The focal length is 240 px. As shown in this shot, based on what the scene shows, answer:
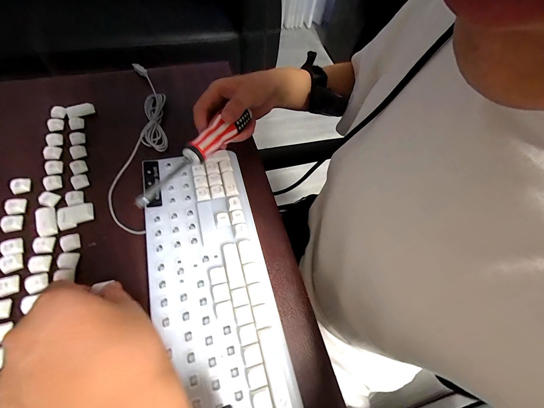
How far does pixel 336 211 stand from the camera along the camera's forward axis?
28.5cm

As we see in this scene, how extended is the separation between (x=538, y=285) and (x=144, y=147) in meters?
0.403

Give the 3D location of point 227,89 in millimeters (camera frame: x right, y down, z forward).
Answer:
(-53, -138, 289)

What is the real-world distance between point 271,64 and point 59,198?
4.151ft

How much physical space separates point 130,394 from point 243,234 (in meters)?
0.185

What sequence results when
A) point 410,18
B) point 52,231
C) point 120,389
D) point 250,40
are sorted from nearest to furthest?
point 120,389 < point 410,18 < point 52,231 < point 250,40

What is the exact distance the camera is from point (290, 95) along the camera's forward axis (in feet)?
1.145

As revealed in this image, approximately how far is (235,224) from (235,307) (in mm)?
95

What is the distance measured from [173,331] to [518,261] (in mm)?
274

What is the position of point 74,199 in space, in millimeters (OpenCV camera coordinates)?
(-246, -6, 298)

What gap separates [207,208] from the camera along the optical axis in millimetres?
305

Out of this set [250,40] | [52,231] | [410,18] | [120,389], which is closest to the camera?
[120,389]

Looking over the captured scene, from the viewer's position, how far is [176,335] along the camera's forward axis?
23.8 centimetres

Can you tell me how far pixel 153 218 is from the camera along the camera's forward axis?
0.289 metres

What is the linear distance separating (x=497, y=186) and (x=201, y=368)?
273 millimetres

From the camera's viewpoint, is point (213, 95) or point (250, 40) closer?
point (213, 95)

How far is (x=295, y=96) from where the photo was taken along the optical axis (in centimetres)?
36.0

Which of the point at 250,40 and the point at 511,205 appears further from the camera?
the point at 250,40

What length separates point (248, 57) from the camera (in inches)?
43.63

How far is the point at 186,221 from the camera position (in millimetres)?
294

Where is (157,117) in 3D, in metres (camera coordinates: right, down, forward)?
(-0.175, -0.133, 0.366)

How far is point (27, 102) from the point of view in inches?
16.25

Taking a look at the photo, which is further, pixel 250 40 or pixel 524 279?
pixel 250 40
